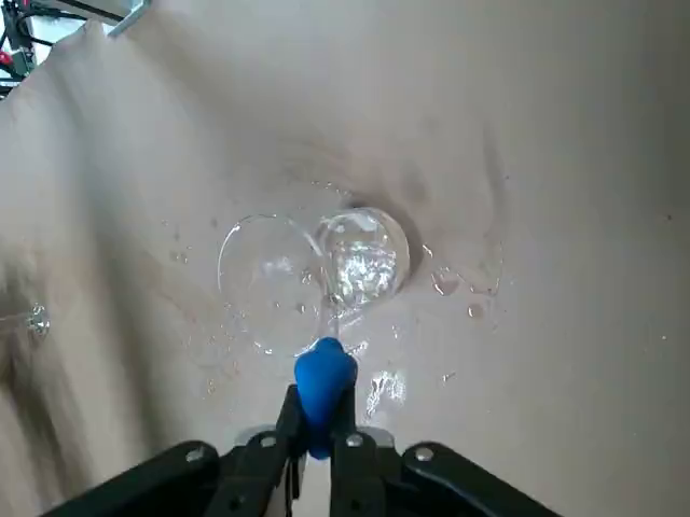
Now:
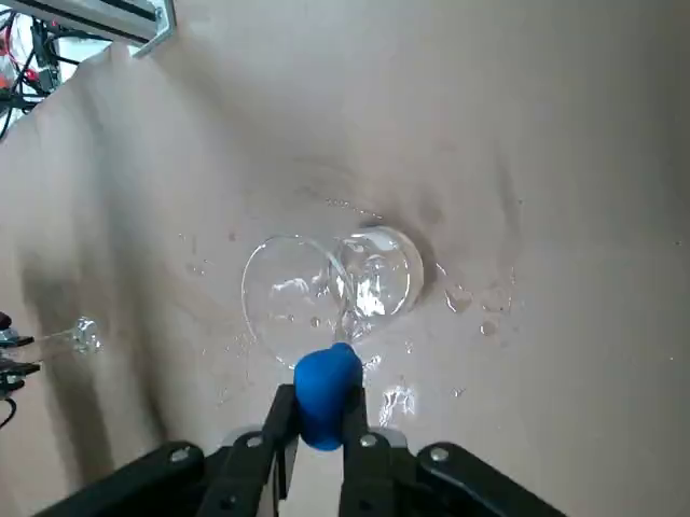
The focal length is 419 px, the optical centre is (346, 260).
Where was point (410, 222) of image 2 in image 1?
[395, 202]
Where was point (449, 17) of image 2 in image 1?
out of view
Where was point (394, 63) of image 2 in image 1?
[376, 35]
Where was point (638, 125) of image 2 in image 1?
[630, 94]
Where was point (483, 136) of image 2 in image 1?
[469, 110]
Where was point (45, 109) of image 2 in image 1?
[21, 94]
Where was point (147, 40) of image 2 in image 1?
[121, 17]
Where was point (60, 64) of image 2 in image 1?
[34, 45]
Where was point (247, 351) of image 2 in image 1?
[232, 340]
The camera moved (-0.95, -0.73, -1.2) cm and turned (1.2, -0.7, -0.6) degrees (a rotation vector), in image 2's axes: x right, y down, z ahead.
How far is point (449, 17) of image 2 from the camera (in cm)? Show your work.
Same point in image 1: out of view, so can't triangulate
Depth by eye ≈ 30.8 cm
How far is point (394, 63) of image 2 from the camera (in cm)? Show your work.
Same point in image 1: (376, 35)
Lens distortion: small
With the camera's turn undone = (376, 35) rotated by (-1.2, 0.7, 0.6) degrees = (383, 46)
Disparity in y = 46 − 63 = -17 px
Pixels from centre = 46 − 260 = -214 px
Depth = (focal length × move down − pixels from centre × move ahead) / disparity = (419 × (-0.73) − (-214) × (-1.2)) / (-17) = (-305.87 − 256.8) / (-17) = -562.67 / (-17) = 33.1 cm
